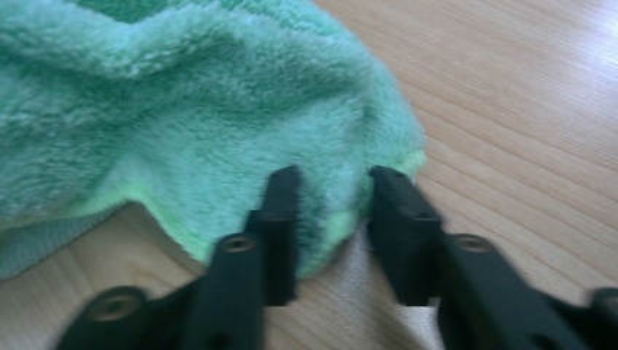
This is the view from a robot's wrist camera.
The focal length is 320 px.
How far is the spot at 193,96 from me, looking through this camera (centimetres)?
9.8 centimetres
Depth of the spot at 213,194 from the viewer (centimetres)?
9.6 centimetres
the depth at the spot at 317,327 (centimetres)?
9.6 centimetres
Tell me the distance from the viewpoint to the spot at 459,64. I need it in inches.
5.9 inches
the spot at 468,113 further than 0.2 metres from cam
No
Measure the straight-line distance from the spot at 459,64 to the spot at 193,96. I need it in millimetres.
122 millimetres
